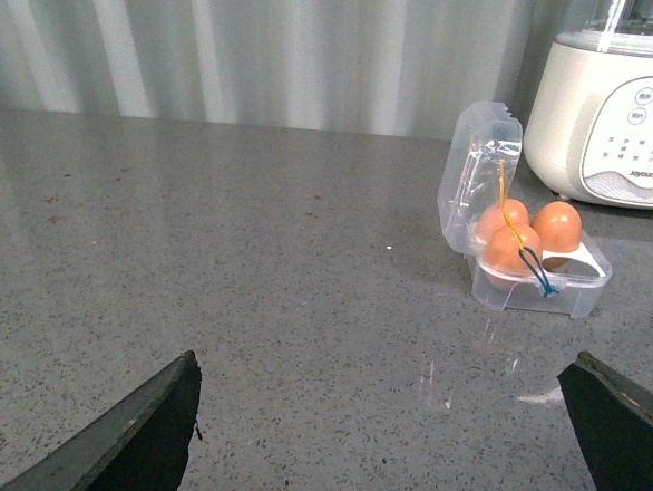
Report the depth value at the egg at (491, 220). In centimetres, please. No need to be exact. 34 cm.
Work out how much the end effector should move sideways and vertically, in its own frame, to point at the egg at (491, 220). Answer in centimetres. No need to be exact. 11 cm right; 7 cm down.
